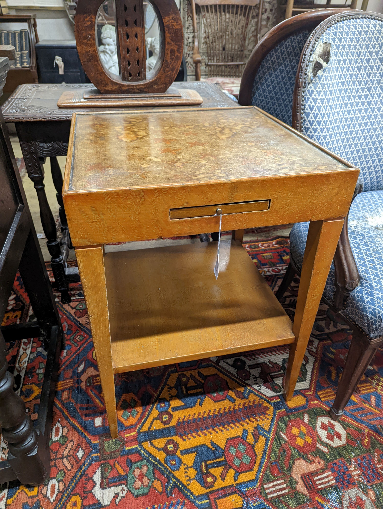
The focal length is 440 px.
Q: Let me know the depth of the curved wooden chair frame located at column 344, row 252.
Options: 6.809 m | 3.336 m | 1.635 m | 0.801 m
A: 0.801 m
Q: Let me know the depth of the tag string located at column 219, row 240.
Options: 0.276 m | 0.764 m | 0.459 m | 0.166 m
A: 0.764 m
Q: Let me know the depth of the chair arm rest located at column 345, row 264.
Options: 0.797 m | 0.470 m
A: 0.797 m
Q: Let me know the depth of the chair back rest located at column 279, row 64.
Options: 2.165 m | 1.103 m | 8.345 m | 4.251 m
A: 1.103 m
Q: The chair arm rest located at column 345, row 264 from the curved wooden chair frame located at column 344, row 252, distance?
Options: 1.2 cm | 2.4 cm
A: 2.4 cm
